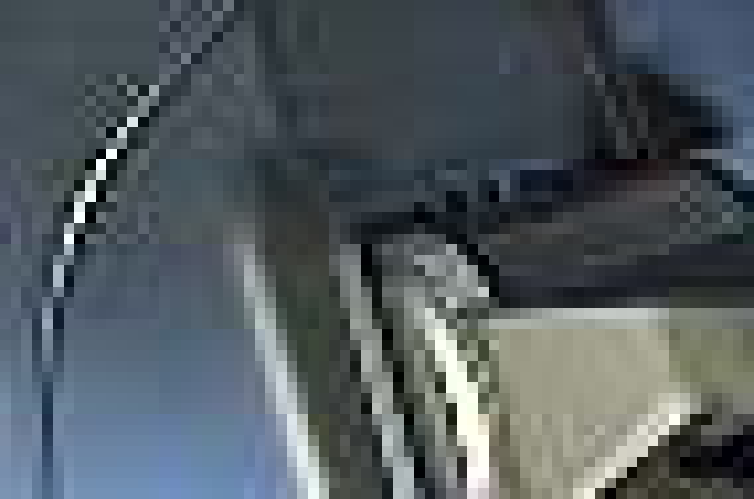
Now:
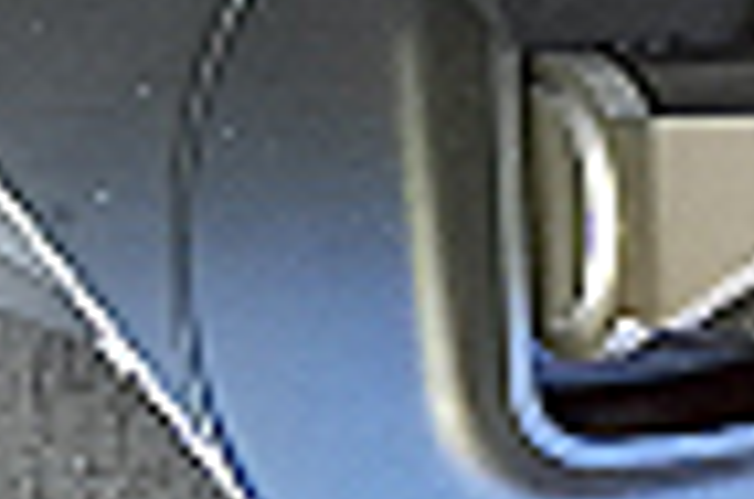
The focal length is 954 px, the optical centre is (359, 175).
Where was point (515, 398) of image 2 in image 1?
out of view
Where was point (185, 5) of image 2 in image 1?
[16, 259]
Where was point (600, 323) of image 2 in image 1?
out of view
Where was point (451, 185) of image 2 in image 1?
[320, 389]
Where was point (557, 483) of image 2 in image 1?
out of view
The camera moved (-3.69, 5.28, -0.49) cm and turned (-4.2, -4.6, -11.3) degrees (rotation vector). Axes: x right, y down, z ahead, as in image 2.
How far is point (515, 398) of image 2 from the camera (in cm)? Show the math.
Match in image 1: out of view, so can't triangulate
Depth by eye ≈ 39.4 cm
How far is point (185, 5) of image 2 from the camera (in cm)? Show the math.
Match in image 1: (16, 259)
Lens distortion: small
Corrected for the turn = (16, 259) rotated by (4.2, 4.6, 11.3) degrees = (98, 129)
Shift in y = 129 − 5 = 124 px
Pixels from centre = 129 − 175 = -46 px
Depth = (focal length × move down − pixels from centre × move ahead) ÷ shift = (954 × 5.28 − (-46) × (-0.49)) ÷ 124 = (5037.12 − 22.54) ÷ 124 = 5014.58 ÷ 124 = 40.4 cm
